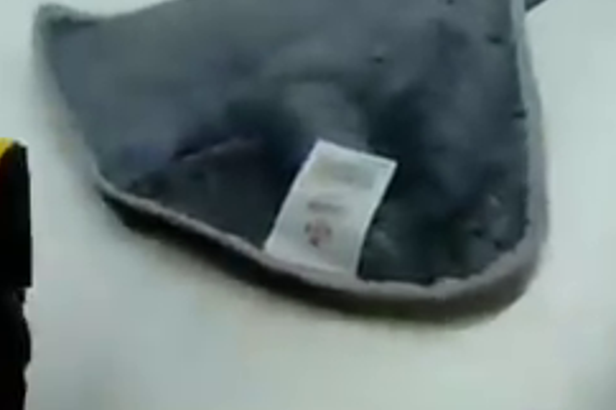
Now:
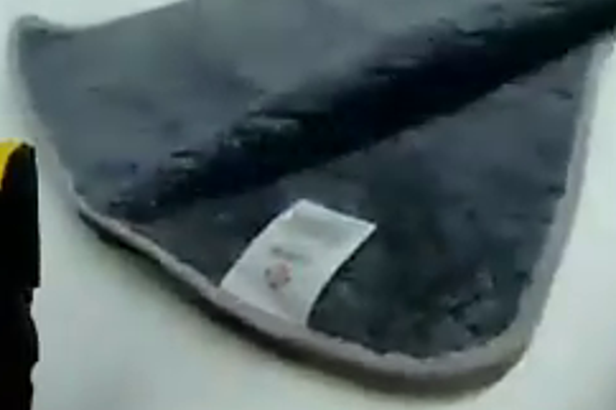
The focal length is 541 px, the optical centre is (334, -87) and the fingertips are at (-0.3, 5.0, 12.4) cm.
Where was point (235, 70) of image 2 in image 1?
[261, 53]
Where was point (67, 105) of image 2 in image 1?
[92, 90]
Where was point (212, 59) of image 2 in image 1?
[238, 44]
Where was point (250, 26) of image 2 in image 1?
[277, 12]
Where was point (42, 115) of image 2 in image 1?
[67, 100]
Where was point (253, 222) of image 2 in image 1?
[281, 187]
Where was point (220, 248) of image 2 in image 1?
[246, 222]
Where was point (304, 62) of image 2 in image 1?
[331, 48]
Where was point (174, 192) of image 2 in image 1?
[202, 168]
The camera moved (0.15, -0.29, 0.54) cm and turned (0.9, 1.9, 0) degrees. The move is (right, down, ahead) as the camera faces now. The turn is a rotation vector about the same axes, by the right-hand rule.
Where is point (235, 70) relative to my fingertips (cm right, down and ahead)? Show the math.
Match in image 1: (261, 53)
Lens distortion: small
Corrected for the turn = (261, 53) rotated by (-0.9, -1.9, 0) degrees = (242, 63)
Shift in x = 242 - 235 = 7 px, too small to triangulate
Depth ~ 26.1 cm
Right of the camera ~ -5.0 cm
Down from the camera ~ 7.9 cm
From the fingertips = (right, down, depth) - fingertips = (-5.0, 7.9, 26.1) - (-0.3, 5.0, 12.4) = (-4.7, 2.9, 13.7) cm
Would the fingertips close on that exact spot? no
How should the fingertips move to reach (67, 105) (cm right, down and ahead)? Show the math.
Match in image 1: (92, 90)
Lens distortion: too large to triangulate
Depth ~ 23.0 cm
Right of the camera ~ -13.1 cm
Down from the camera ~ 9.4 cm
From the fingertips = (right, down, depth) - fingertips = (-13.1, 9.4, 23.0) - (-0.3, 5.0, 12.4) = (-12.8, 4.4, 10.6) cm
Would the fingertips close on that exact spot? no
